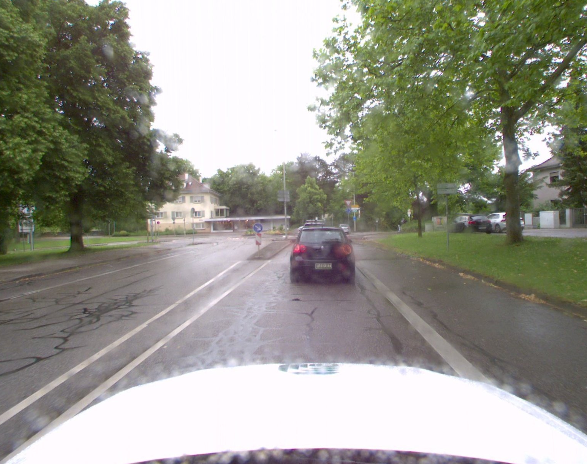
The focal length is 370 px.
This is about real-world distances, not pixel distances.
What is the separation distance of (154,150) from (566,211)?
1400 inches

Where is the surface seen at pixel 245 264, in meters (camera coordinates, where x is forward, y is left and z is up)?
(14.40, 1.80, -1.21)

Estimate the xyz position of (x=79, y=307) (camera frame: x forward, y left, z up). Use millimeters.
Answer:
(7540, 4224, -1474)

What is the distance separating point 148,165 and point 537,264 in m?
22.2

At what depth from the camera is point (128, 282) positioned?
36.6 ft

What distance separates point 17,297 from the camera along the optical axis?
30.5ft

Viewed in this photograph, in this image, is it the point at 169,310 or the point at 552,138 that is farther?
the point at 552,138

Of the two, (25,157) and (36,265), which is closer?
(25,157)

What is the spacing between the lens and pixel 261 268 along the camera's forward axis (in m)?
12.9

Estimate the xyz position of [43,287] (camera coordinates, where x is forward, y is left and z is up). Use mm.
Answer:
(11274, 7368, -1598)

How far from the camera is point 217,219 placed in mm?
79892

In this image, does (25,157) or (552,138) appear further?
(552,138)

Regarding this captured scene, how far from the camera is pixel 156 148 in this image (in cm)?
2587

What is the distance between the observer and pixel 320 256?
9293 mm

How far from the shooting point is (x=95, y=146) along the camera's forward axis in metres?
21.5

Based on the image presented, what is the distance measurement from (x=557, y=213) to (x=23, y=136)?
3673 centimetres

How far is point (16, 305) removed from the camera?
27.4 feet

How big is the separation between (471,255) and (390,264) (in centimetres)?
296

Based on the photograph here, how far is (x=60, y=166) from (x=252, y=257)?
10335 millimetres

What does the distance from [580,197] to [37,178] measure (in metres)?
39.0

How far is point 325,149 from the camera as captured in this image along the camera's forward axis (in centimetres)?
1327

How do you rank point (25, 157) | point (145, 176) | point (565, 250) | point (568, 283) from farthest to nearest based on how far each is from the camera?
point (145, 176) → point (25, 157) → point (565, 250) → point (568, 283)

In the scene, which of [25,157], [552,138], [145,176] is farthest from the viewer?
[145,176]
